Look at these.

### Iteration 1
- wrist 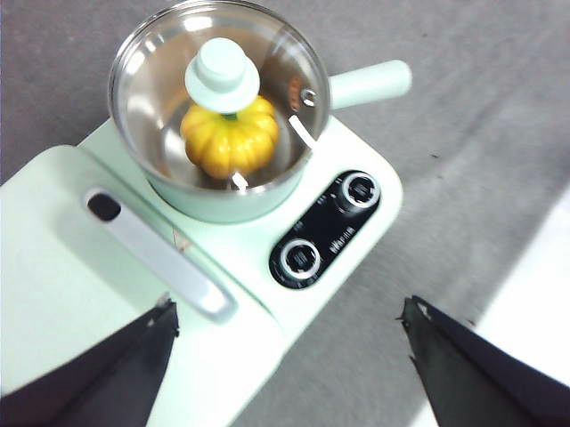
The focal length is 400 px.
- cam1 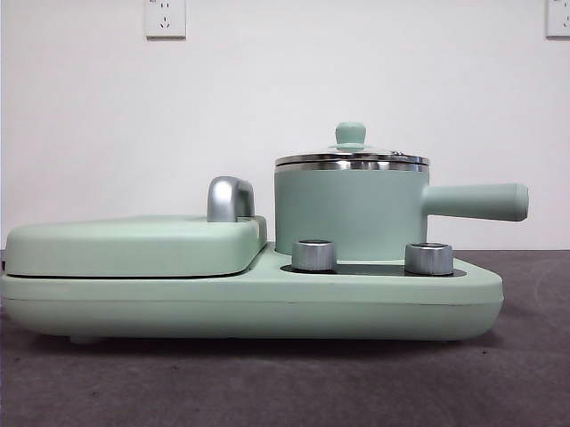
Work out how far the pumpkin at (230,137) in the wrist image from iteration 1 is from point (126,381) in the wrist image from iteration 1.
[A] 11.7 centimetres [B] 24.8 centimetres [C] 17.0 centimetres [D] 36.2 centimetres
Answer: B
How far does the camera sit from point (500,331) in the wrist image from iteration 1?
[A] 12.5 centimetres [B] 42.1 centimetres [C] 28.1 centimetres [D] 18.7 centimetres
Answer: B

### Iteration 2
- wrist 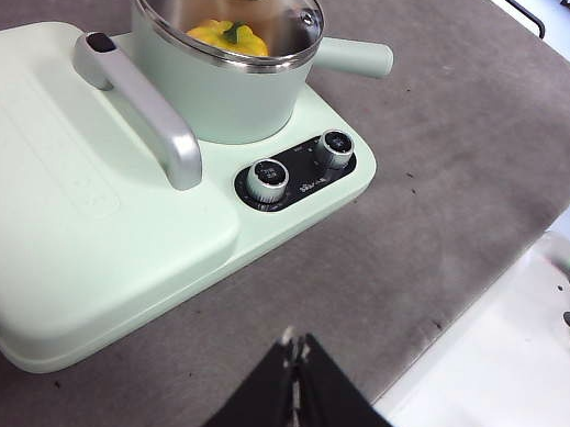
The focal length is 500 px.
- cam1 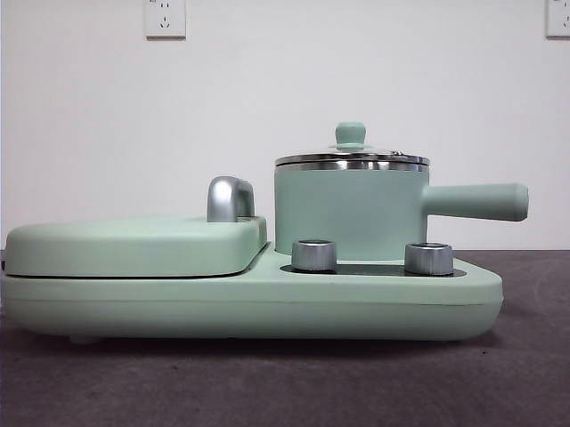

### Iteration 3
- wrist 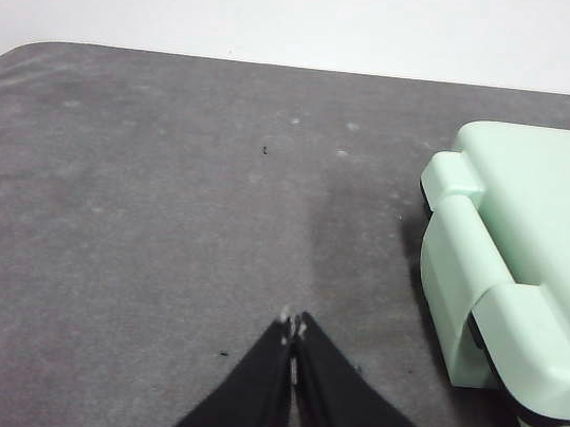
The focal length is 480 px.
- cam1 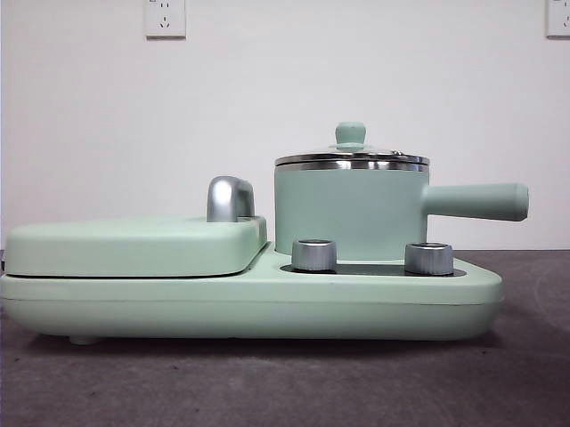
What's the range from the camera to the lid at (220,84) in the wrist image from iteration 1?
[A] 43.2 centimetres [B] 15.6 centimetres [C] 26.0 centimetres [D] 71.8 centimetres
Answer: C
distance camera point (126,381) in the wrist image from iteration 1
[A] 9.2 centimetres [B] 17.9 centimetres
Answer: A
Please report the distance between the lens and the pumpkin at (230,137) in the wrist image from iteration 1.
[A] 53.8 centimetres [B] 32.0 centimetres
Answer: B
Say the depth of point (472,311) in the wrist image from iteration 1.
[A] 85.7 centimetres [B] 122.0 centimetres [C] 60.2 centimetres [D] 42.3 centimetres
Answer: D
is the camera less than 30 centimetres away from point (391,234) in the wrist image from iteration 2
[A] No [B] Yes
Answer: A
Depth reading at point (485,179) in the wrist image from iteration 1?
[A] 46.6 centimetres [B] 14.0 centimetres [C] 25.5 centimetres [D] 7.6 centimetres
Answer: A
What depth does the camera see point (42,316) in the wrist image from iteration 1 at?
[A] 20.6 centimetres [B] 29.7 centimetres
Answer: B
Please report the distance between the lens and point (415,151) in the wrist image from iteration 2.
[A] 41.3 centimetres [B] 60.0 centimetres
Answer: B
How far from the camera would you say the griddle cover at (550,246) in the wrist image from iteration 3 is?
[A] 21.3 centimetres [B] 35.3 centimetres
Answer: A
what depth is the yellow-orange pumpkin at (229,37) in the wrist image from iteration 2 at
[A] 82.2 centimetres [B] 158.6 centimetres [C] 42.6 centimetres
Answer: C
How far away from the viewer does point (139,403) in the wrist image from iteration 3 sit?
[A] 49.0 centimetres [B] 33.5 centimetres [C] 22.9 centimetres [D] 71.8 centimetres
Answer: C
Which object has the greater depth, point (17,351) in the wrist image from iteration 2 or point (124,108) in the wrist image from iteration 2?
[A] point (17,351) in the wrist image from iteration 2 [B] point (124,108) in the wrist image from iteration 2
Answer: B
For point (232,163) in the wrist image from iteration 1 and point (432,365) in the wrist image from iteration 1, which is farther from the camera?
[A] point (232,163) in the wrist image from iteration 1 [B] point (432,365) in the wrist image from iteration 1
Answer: A
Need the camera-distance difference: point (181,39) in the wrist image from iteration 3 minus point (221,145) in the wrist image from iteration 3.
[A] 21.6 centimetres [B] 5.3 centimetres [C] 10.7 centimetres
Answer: A
